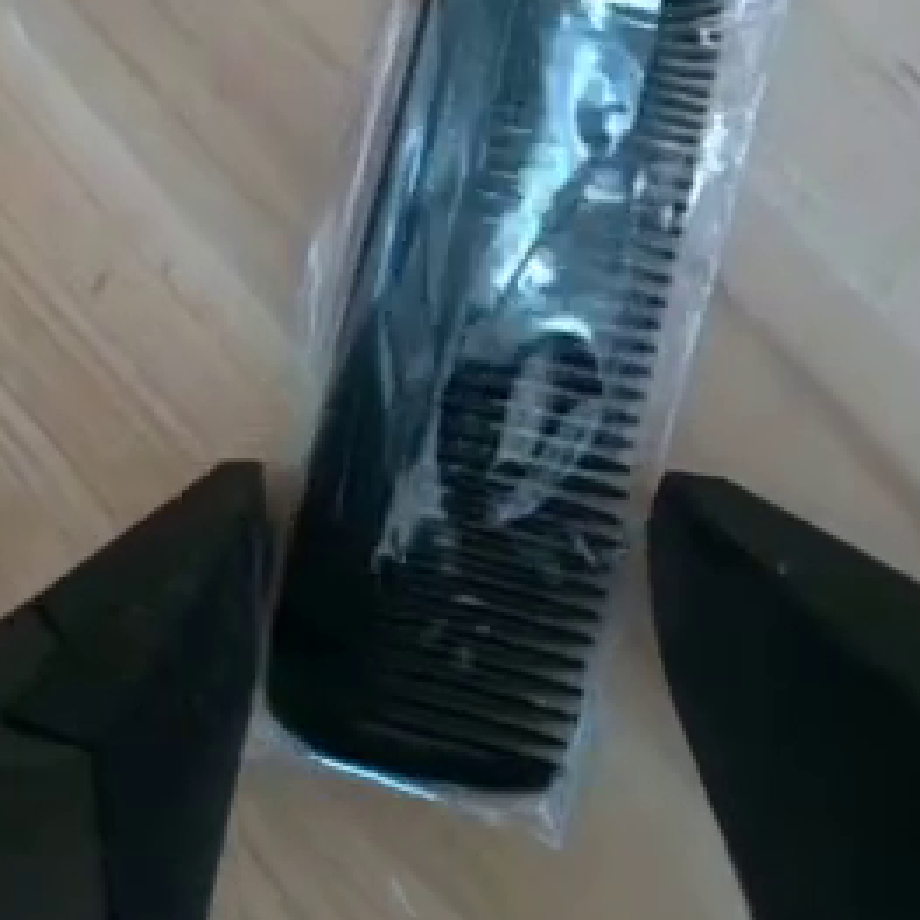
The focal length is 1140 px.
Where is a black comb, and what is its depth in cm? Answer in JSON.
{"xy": [463, 526], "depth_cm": 8.2}
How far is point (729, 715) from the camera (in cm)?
7.7
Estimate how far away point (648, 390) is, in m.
0.084
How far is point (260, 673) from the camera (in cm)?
8.3
